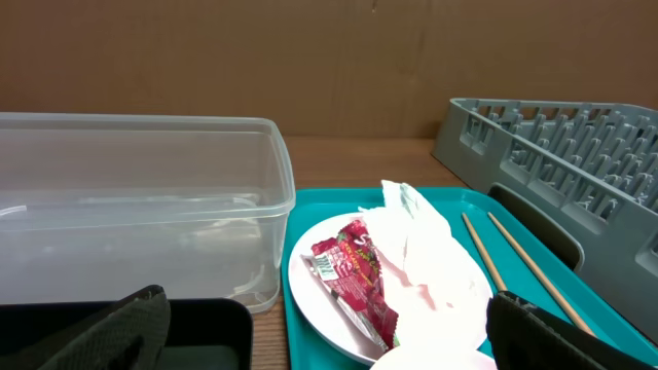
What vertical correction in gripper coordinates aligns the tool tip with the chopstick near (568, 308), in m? 0.171 meters down
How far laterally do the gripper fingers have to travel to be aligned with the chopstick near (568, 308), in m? 0.227 meters right
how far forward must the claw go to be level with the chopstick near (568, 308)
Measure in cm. about 16.1 centimeters
